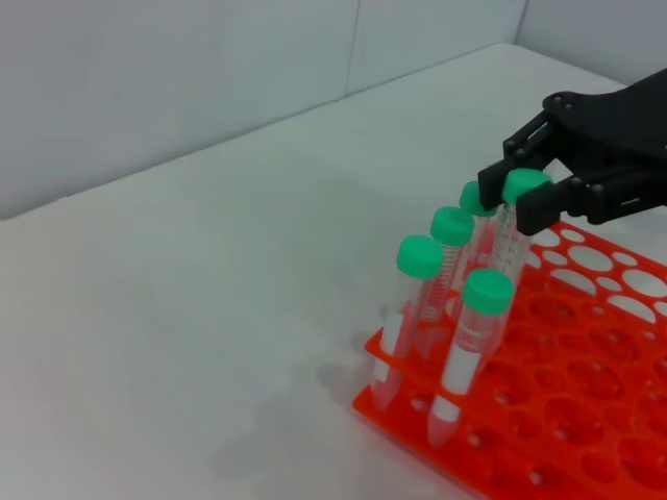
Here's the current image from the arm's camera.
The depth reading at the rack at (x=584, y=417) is 318 millimetres.
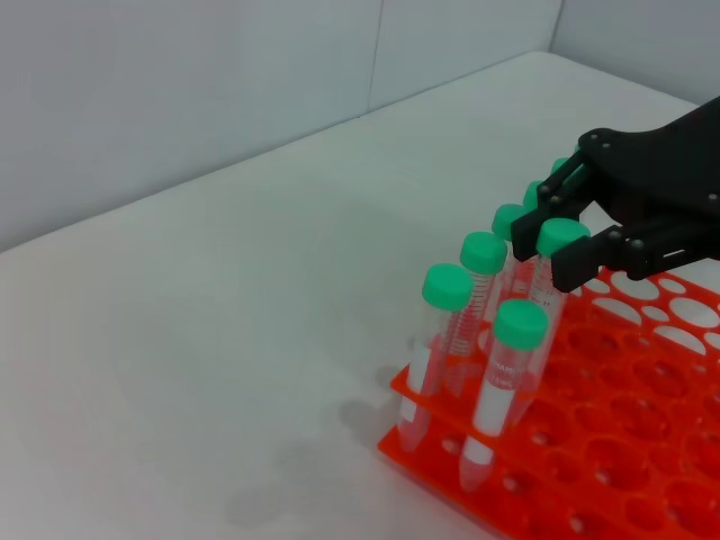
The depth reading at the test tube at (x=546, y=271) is 311 millimetres.
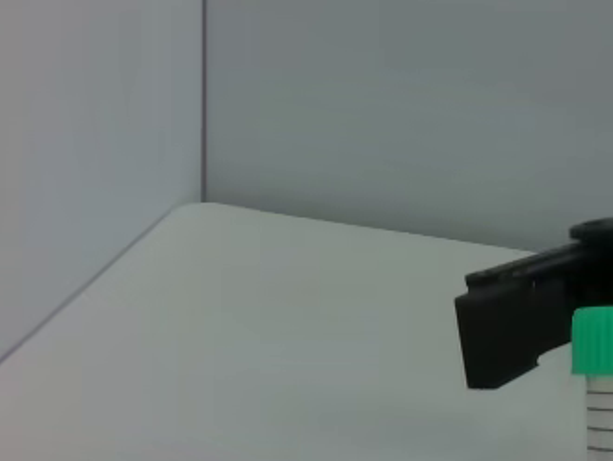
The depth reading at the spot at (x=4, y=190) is 580 millimetres.
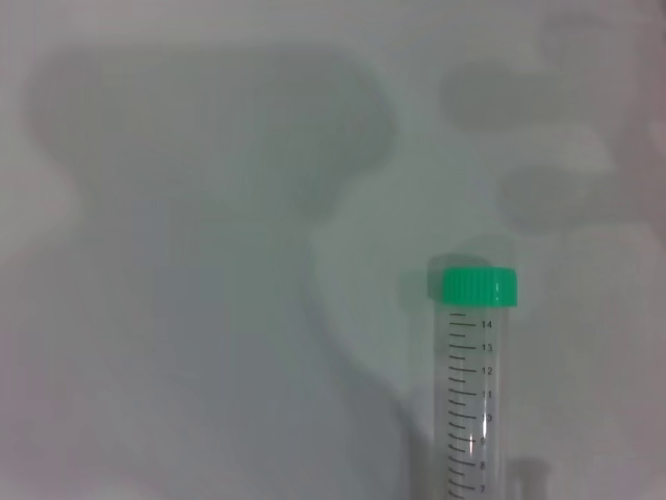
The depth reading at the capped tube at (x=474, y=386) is 188 millimetres.
